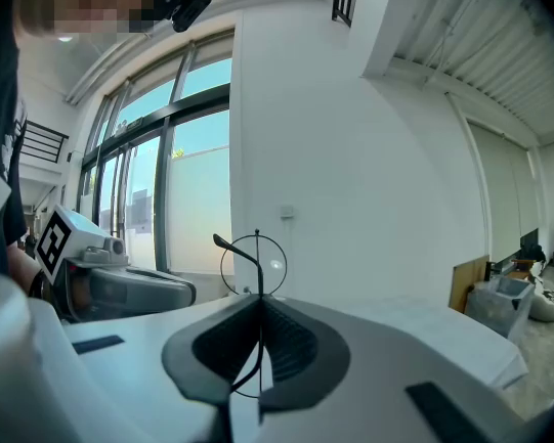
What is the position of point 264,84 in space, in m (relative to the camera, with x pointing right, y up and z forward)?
(-0.083, 1.147, 1.031)

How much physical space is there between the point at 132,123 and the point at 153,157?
2.646 ft

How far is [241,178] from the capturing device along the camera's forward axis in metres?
1.006

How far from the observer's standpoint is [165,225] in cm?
143.1

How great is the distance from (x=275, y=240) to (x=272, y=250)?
6.3cm

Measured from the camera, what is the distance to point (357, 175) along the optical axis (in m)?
0.934

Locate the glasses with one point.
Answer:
(256, 263)

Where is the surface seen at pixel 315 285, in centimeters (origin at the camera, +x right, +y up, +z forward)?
(25.1, -41.1, 93.7)

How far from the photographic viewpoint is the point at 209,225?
1.378 meters

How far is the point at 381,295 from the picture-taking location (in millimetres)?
886

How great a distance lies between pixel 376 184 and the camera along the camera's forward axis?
918 millimetres

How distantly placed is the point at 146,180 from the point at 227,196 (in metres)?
1.162

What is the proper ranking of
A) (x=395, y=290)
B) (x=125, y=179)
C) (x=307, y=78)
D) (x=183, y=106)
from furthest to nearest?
(x=125, y=179) > (x=183, y=106) > (x=307, y=78) > (x=395, y=290)

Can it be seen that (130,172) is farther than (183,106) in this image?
Yes

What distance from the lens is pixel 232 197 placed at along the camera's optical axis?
3.294ft

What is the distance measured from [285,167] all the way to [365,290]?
96.3cm

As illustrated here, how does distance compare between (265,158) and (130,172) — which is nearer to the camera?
(265,158)

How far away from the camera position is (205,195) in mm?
1392
